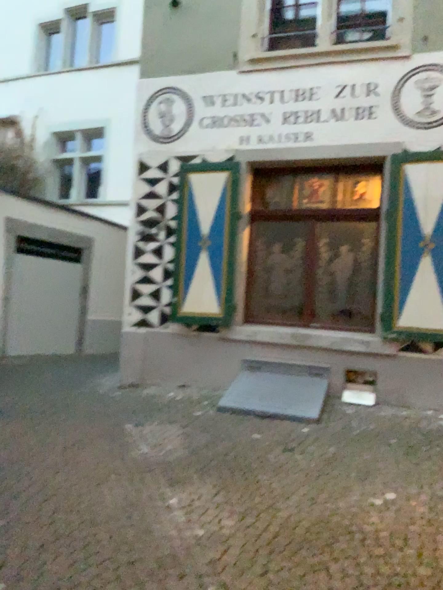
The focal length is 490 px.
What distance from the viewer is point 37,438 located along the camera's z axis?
12.6 feet

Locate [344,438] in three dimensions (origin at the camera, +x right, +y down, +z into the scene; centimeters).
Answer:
(104, 127, 418)

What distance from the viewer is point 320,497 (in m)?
3.06

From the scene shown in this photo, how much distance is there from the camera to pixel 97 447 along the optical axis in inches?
150

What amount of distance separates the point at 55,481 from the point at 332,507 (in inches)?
67.2

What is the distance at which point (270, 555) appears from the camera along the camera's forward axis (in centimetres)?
242

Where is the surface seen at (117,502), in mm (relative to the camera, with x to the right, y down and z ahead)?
(-606, 1260, 2906)

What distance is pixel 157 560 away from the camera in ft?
7.69

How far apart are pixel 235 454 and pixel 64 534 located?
5.32ft

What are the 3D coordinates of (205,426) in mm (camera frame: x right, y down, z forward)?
(-139, 1252, 4480)

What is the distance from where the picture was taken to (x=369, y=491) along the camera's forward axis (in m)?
3.15

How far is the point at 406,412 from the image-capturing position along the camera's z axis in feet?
15.9

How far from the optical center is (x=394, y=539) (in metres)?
2.57

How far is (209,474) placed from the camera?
3418mm
